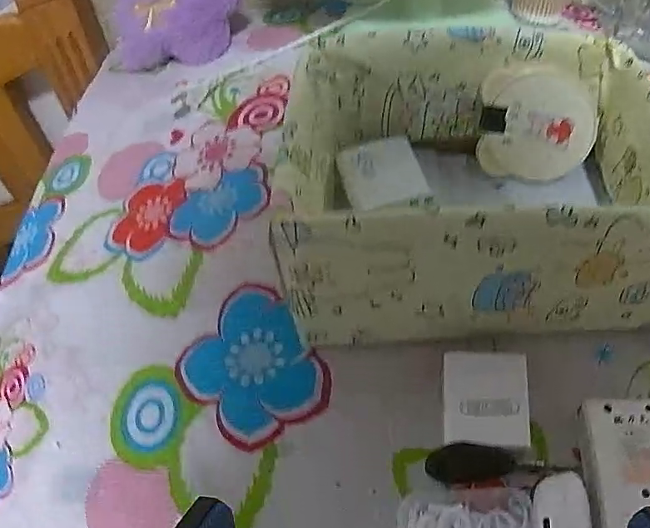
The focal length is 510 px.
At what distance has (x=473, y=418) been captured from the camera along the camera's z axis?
208 mm

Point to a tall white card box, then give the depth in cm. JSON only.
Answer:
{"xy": [629, 457], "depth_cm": 18.5}

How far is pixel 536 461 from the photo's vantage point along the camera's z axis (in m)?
0.211

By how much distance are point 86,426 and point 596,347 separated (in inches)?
11.31

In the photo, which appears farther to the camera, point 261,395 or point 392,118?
point 392,118

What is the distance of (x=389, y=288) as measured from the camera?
216 millimetres

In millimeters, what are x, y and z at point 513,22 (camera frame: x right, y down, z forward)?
(170, -249, 444)

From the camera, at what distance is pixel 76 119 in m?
0.457

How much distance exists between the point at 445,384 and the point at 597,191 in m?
0.181

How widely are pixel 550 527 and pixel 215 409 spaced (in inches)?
6.76

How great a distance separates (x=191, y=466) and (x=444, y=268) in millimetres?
157

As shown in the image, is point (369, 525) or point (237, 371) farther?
point (237, 371)

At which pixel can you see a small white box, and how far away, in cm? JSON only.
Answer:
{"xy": [384, 176], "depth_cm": 28.8}

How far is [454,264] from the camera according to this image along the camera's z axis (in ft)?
0.652

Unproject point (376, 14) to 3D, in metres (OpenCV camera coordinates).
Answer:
(0.037, -0.239, 0.444)

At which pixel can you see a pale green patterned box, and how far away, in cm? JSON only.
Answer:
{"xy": [488, 272], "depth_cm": 20.1}

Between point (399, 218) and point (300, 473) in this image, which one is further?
point (300, 473)

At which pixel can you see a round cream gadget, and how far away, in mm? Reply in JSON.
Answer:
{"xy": [534, 126], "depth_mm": 287}

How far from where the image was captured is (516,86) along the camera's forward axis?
0.909 feet

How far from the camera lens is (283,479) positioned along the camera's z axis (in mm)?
226

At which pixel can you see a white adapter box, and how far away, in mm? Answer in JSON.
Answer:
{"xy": [486, 401], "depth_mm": 211}

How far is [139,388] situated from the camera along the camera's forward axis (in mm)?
267
